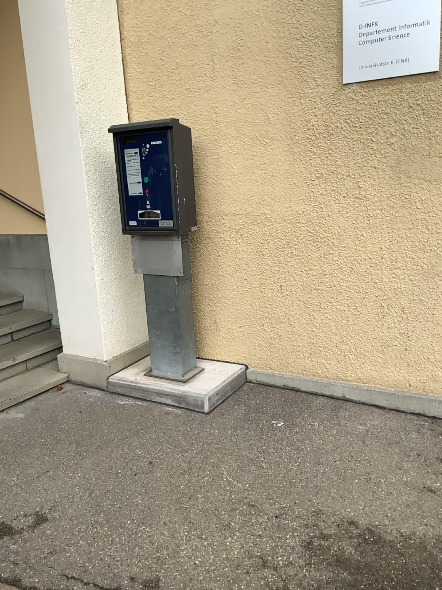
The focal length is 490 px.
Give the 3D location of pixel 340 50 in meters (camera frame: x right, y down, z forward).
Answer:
(0.67, -1.33, 2.73)

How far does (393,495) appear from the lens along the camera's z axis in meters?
2.25

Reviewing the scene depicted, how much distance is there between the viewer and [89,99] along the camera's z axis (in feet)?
10.3

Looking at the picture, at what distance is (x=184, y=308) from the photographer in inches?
137

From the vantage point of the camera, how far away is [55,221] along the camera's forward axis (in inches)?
134

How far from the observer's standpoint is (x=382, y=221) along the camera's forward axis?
2836 millimetres

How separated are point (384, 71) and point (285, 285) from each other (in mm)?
1367

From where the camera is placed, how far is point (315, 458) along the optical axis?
2.56 metres

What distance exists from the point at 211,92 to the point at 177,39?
42 cm

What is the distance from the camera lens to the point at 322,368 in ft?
10.6

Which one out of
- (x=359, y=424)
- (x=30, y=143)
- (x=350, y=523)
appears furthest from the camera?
(x=30, y=143)

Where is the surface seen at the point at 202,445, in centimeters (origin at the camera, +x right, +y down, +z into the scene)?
(-10, 87, 272)

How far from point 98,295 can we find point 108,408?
759mm

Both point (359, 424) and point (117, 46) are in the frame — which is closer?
point (359, 424)

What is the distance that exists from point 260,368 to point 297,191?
1.25 m

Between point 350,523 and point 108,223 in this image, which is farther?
point 108,223

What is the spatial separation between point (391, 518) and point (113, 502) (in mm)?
1249

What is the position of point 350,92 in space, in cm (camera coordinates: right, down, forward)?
(73, -111, 276)

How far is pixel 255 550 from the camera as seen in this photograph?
6.43 ft

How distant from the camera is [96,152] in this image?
3170mm

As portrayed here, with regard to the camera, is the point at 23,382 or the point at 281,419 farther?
the point at 23,382

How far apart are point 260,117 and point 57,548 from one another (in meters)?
2.54

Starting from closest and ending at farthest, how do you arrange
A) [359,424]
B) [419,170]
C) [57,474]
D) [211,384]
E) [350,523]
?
[350,523], [57,474], [419,170], [359,424], [211,384]
